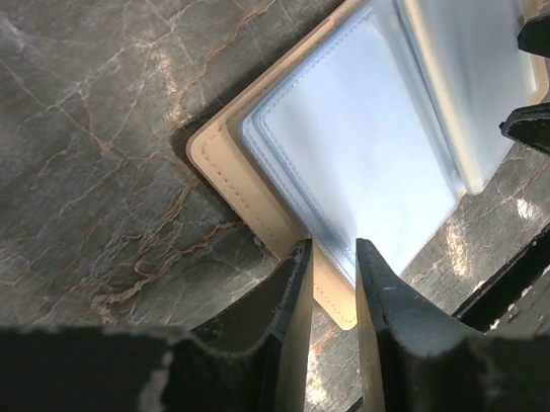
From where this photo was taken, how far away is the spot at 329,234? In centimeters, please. Roughly 14.8 cm from the viewpoint.
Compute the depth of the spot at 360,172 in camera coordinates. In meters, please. The depth is 0.147 m.
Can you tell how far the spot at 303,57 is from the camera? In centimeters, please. It's 13.0 cm away.
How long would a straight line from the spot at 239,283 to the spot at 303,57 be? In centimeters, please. 7.4 cm or so.
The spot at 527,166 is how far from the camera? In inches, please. Roughly 8.5 in.
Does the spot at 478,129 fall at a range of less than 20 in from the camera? Yes.
